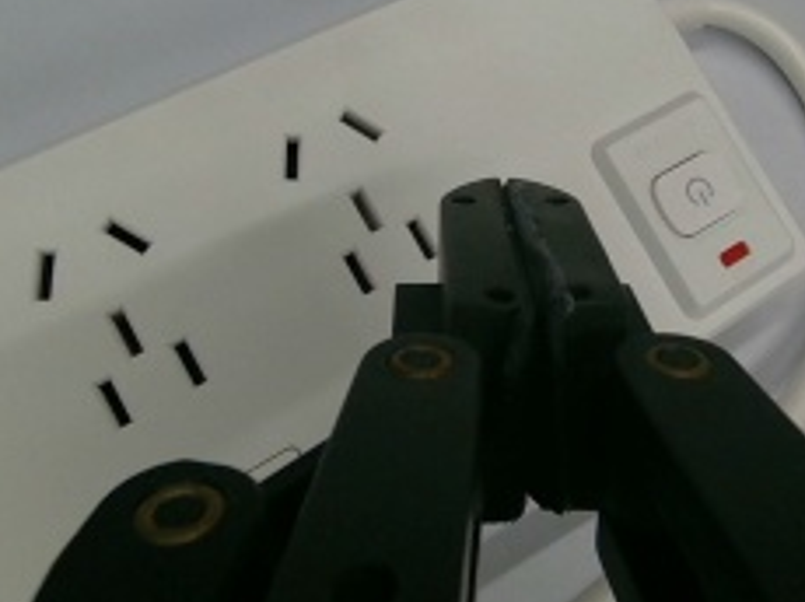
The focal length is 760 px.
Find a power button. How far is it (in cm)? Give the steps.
Location: (694, 190)
Endpoints: (680, 161), (712, 227)
Size in the image = √((712 − 680)² + (227 − 161)²) = 73 px
Actual size ≈ 1.4 cm
Depth = focal length × actual size ÷ size in the image = 760 × 1.4 ÷ 73 = 14.6 cm
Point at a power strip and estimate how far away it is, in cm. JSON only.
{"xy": [110, 316], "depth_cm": 12.2}
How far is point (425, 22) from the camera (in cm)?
14.6
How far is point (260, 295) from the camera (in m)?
0.128
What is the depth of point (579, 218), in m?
0.092
